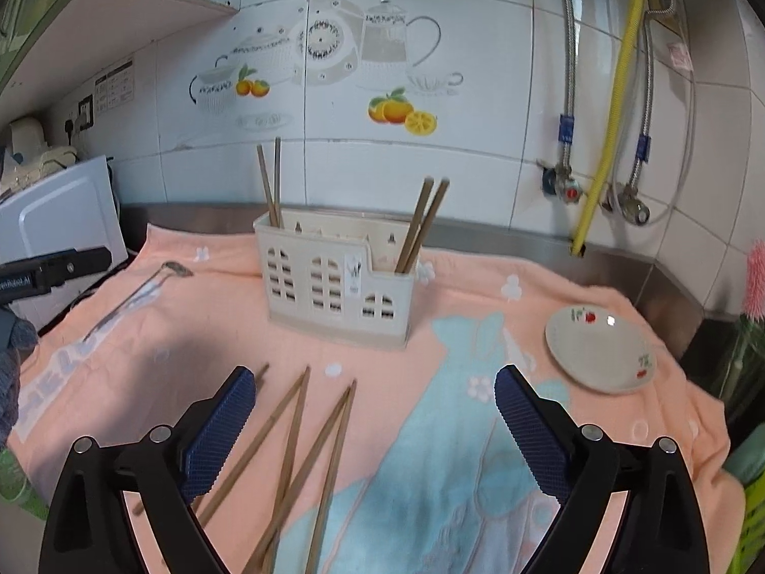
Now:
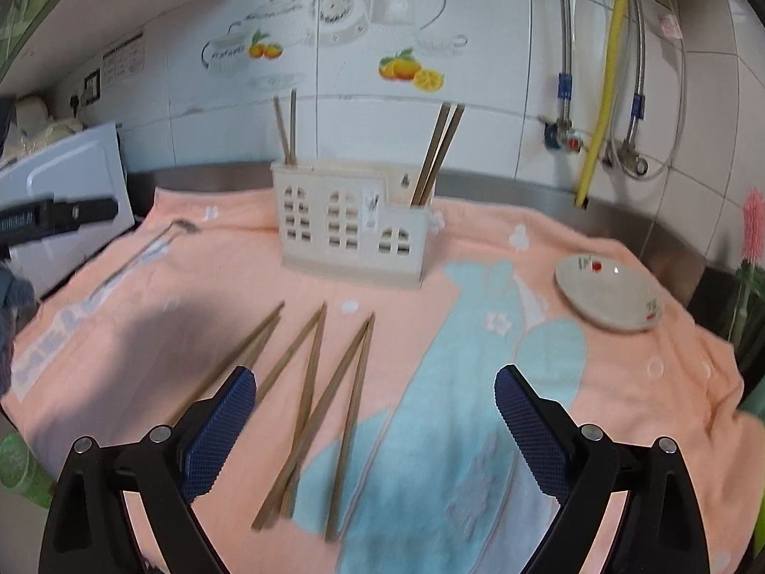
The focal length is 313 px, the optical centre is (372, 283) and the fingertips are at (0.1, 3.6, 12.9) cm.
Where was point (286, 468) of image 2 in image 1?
[268, 532]
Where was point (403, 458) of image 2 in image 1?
[375, 527]
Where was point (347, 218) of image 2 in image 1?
[330, 283]
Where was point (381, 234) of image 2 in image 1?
[364, 299]
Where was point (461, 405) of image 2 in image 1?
[435, 477]
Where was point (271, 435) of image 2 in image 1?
[253, 503]
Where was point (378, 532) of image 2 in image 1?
out of view
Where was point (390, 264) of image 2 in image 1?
[374, 327]
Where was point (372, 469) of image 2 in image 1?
[344, 537]
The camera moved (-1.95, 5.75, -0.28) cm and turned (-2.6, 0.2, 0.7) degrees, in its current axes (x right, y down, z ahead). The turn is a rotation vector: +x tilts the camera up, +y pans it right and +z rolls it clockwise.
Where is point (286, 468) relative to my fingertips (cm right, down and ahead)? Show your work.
Match in image 1: (268, 532)
Lens distortion: too large to triangulate
Estimated depth: about 19.1 cm
Right of the camera: about -6.2 cm
Down from the camera: about 13.3 cm
Offset = (right, down, depth) - fingertips = (-6.2, 13.3, 19.1) - (0.1, 3.6, 12.9) = (-6.3, 9.7, 6.2) cm
Between the fingers? no
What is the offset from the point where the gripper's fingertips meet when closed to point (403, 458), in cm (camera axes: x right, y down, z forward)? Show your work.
Match in image 1: (375, 527)
Lens distortion: too large to triangulate
Estimated depth: about 20.7 cm
Right of the camera: about 2.3 cm
Down from the camera: about 13.0 cm
Offset = (right, down, depth) - fingertips = (2.3, 13.0, 20.7) - (0.1, 3.6, 12.9) = (2.2, 9.4, 7.8) cm
Between the fingers? no
